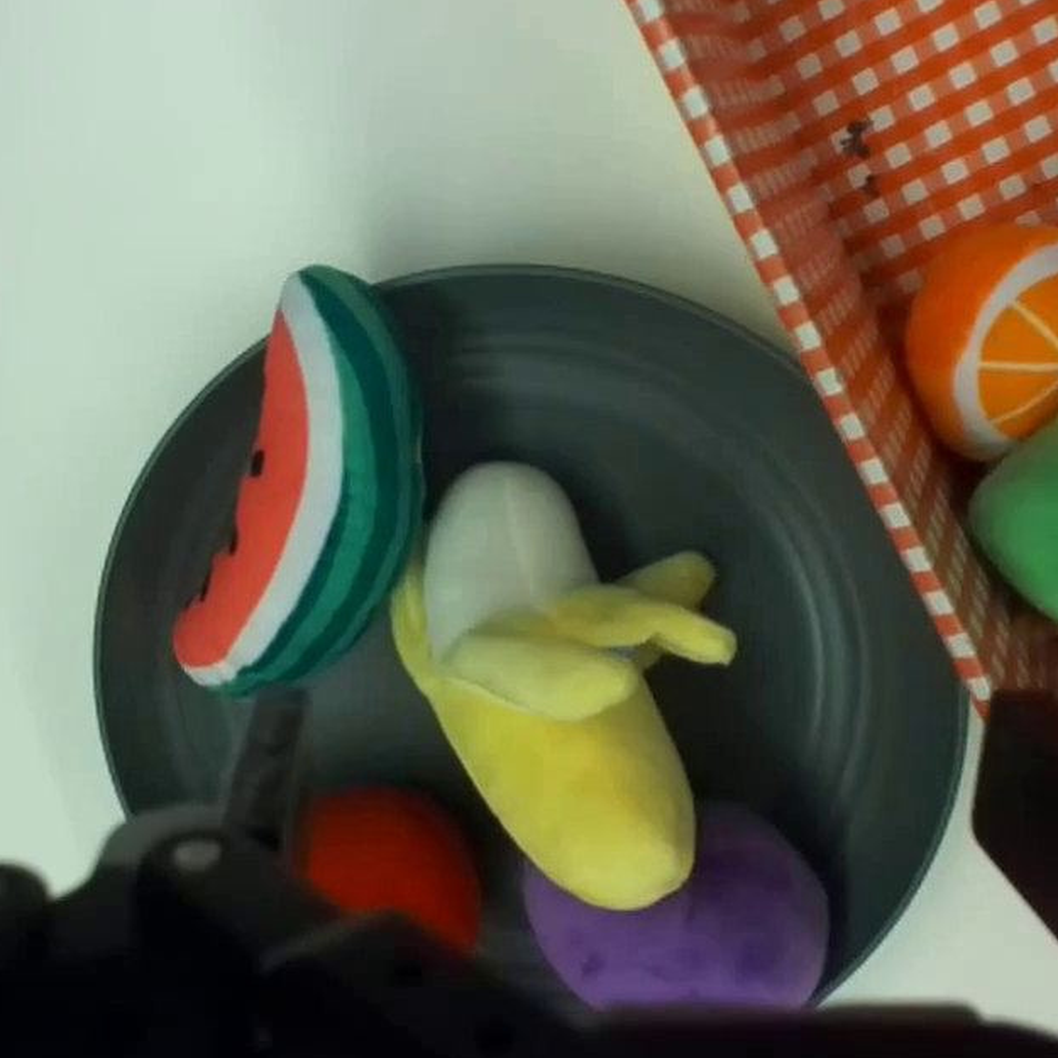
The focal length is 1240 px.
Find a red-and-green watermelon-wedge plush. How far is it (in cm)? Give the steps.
Position in the image: (327, 483)
Endpoints: (248, 471), (418, 526)
Apparent span = √((418 - 248)² + (526 - 471)²) = 179 px
Actual span ≈ 4.7 cm
Depth = focal length · actual span / apparent span = 1240 · 4.7 / 179 = 32.6 cm
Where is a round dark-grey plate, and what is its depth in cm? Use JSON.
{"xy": [801, 635], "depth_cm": 36.2}
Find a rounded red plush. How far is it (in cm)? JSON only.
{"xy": [386, 864], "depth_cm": 35.6}
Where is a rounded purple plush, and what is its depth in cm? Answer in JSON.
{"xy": [750, 923], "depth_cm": 33.2}
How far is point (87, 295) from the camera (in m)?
0.40
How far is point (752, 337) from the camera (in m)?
0.32
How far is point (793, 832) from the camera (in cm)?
37.3
